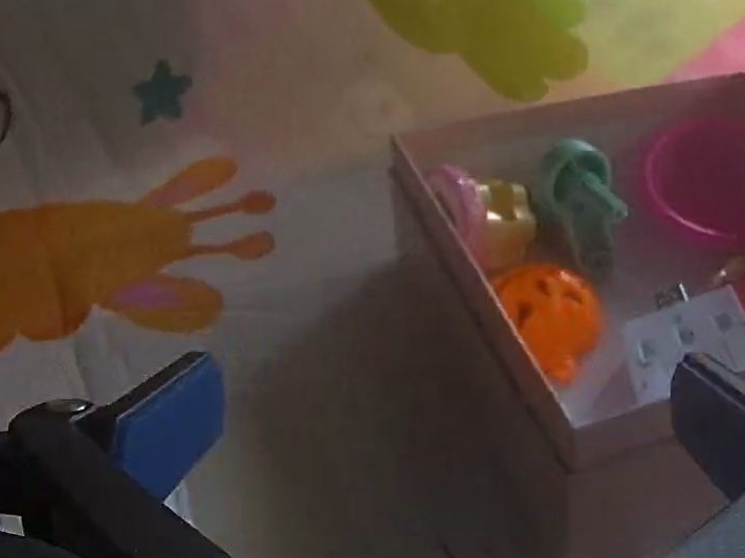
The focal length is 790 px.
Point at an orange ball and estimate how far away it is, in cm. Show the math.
Pixel: (546, 310)
Endpoints: (527, 264), (583, 359)
Span in pixels = sqrt((583 - 527)^2 + (359 - 264)^2) = 110 px
Real span: about 4.4 cm
Depth = focal length * real span / span in pixels = 790 * 4.4 / 110 = 31.6 cm
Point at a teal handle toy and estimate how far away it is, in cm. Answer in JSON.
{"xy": [575, 202], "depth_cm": 34.5}
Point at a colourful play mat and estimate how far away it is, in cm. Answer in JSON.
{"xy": [22, 109], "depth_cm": 53.3}
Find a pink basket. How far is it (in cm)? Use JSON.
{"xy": [688, 192], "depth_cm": 36.6}
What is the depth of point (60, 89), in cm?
53.1
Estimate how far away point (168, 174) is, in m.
0.495
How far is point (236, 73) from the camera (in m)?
0.518
